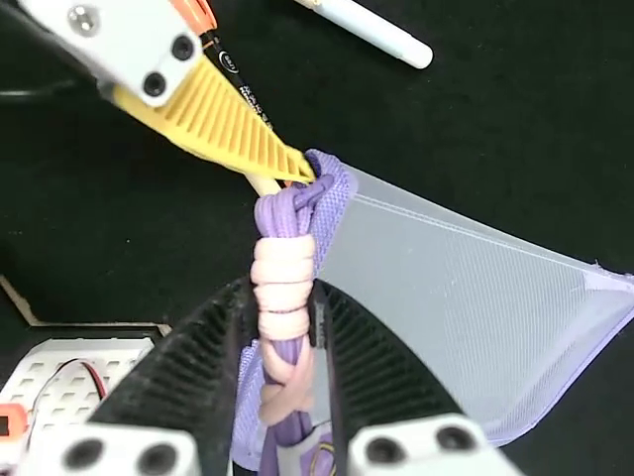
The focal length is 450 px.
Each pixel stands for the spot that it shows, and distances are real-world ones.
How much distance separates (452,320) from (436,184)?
0.076 metres

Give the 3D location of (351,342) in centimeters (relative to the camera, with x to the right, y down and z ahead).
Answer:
(0.6, 2.5, 10.7)

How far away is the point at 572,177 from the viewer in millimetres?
250

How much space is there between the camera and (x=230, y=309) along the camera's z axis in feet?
0.381

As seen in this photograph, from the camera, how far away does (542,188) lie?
0.815ft

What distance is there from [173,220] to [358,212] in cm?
9.0

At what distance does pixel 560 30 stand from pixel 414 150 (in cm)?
10.0

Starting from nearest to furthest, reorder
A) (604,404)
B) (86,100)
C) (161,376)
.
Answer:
1. (161,376)
2. (86,100)
3. (604,404)

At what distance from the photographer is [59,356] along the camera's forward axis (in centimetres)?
20.2

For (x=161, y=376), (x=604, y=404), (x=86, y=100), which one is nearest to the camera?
(x=161, y=376)

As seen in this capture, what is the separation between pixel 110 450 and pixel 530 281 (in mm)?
236

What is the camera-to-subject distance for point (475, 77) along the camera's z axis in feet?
0.756

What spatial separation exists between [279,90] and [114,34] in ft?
0.430

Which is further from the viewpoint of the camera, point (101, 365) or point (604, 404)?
point (604, 404)

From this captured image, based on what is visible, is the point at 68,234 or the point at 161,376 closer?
the point at 161,376

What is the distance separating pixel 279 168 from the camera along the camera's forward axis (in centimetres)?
13.0

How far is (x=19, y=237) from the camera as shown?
205mm

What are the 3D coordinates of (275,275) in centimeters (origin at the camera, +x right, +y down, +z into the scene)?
(-1.4, 1.0, 12.1)

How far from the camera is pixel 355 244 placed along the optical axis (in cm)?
22.8

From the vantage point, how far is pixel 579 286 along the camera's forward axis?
0.263 m

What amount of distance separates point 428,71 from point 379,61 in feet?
0.084

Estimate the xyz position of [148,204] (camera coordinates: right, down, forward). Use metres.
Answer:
(-0.084, -0.016, 0.212)

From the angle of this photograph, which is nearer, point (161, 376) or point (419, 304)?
point (161, 376)
